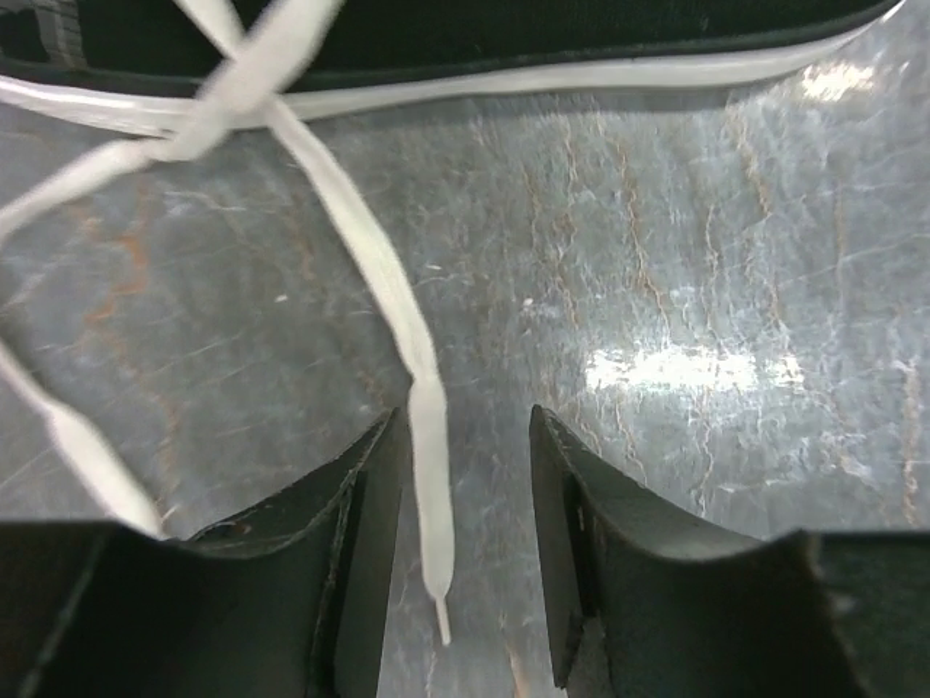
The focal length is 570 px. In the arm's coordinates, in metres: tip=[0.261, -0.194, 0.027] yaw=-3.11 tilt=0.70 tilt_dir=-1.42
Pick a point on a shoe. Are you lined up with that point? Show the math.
Shoe: at (172, 71)
Where the gripper would land if it went straight down: (474, 403)
Gap right in the picture ≈ -0.063 m
Gap up in the picture ≈ 0.084 m
Picture right, in the arm's axes = (cos(yaw), sin(yaw)) = (cos(-3.11), sin(-3.11)) = (-1.000, -0.032)
Picture up, in the arm's axes = (-sin(yaw), cos(yaw)) = (0.032, -1.000)
Move = gap right × picture right + gap up × picture up = -0.063 × (-1.000, -0.032) + 0.084 × (0.032, -1.000) = (0.066, -0.082) m
Goal = tip + move = (0.261, -0.194) + (0.066, -0.082) = (0.327, -0.276) m
Distance to move = √(0.066² + (-0.082)²) = 0.105 m
Lined up (within 0.02 m)? 0.105 ≥ 0.02, so no
